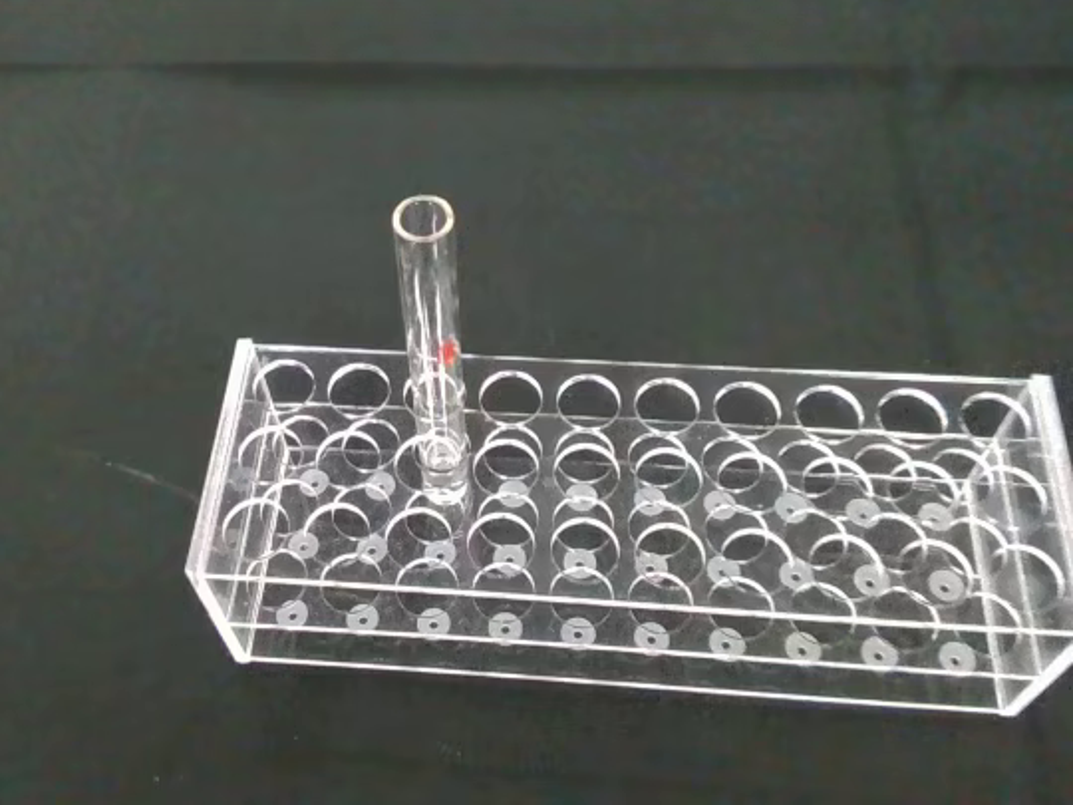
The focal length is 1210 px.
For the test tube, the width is 1.5cm.
